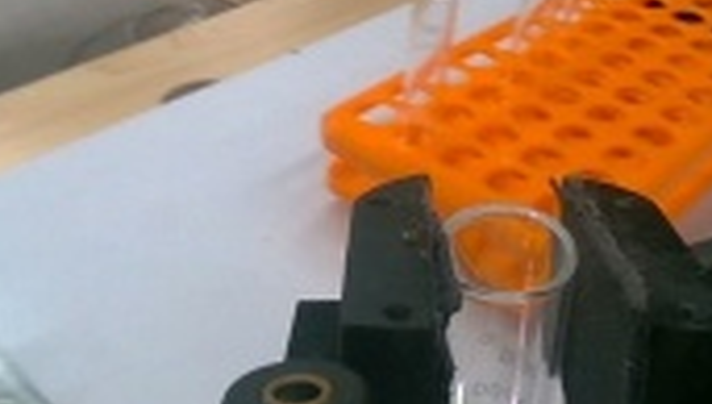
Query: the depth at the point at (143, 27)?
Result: Roughly 2124 millimeters.
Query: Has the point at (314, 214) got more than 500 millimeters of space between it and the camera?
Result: no
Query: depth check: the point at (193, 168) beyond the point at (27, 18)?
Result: no
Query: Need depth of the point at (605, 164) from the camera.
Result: The camera is 340 millimeters from the point at (605, 164).
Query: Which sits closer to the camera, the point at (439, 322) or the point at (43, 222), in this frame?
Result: It looks like the point at (439, 322) is nearer.
